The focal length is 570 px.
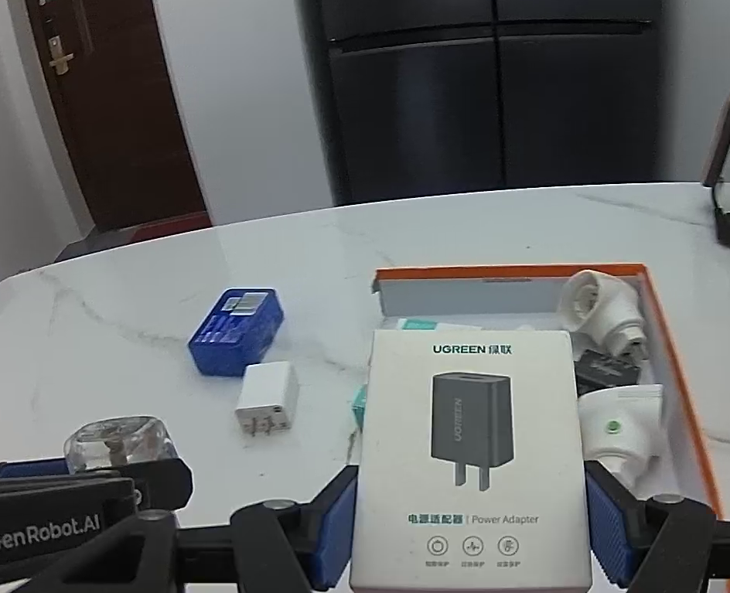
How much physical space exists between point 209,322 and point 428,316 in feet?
0.644

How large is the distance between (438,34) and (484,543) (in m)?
1.364

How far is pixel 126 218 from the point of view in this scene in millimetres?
2614

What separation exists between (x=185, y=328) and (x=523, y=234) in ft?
1.193

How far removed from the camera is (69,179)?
2.457 meters

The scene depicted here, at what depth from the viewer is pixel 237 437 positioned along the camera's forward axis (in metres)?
0.431

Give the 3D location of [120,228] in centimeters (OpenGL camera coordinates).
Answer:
(-120.6, 34.2, -264.5)

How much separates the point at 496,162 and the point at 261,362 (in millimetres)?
1138

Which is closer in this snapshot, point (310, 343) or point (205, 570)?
point (205, 570)

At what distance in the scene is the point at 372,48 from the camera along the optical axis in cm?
131.8

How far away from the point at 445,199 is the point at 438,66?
0.758 metres

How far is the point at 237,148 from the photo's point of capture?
144.4 cm

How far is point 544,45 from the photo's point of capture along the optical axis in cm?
124.8

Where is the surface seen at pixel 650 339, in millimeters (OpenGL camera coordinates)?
(212, -31, -395)

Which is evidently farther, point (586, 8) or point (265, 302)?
point (586, 8)

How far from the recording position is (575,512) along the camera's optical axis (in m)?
0.114

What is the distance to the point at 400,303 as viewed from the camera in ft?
1.647

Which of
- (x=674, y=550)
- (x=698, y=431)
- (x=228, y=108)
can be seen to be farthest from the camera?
(x=228, y=108)

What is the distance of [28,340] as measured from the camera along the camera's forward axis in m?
0.630

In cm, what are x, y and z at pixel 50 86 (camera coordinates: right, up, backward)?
(-147.9, 96.5, -225.8)

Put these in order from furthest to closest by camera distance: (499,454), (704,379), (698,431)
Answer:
(704,379), (698,431), (499,454)

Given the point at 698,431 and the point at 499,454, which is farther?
the point at 698,431

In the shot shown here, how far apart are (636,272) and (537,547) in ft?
1.253
